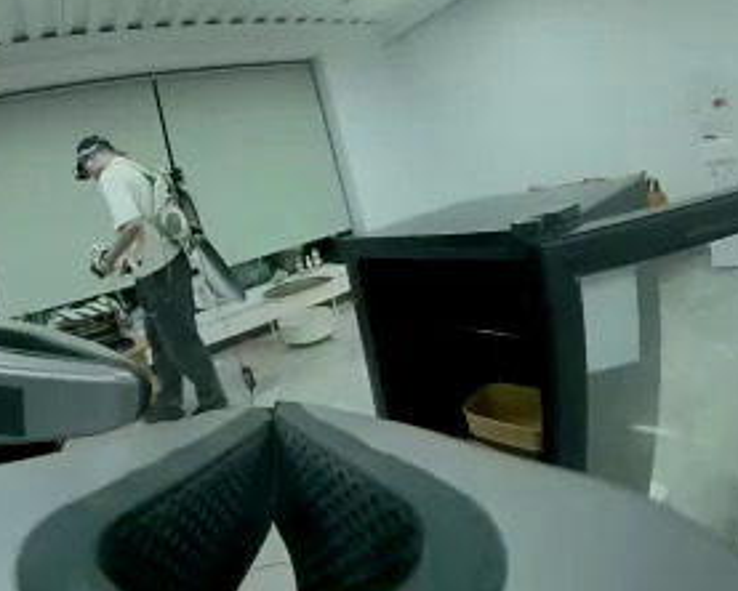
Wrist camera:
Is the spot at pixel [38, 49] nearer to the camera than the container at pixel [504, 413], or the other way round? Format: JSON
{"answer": "container at pixel [504, 413]"}
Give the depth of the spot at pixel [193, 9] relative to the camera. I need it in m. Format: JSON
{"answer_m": 2.648}
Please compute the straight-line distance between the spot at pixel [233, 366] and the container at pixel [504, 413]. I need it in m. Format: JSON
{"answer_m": 2.688}
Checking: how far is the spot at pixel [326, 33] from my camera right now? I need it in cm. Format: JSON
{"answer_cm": 373.1}
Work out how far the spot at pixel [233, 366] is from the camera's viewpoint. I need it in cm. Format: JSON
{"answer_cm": 308.8}
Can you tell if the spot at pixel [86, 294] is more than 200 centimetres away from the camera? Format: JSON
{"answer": true}
